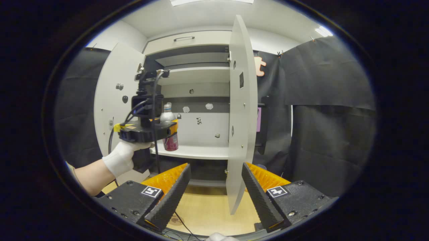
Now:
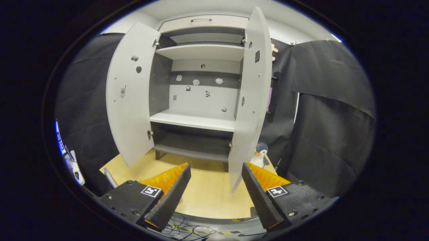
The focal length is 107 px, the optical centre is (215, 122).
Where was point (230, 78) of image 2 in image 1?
[219, 102]
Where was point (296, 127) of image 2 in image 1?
[294, 140]
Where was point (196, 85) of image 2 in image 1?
[186, 112]
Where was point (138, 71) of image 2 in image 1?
[124, 101]
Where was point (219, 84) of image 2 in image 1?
[209, 109]
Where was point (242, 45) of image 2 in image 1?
[228, 64]
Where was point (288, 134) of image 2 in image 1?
[286, 149]
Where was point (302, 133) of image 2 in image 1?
[301, 146]
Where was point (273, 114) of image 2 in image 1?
[268, 131]
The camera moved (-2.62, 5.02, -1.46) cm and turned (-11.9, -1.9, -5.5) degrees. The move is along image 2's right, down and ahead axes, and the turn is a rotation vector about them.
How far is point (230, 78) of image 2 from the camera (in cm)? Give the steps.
In image 1: (219, 102)
Lens distortion: too large to triangulate
Depth ≈ 65.3 cm
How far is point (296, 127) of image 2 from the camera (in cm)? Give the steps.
In image 1: (294, 140)
Lens distortion: too large to triangulate
Depth ≈ 81.3 cm
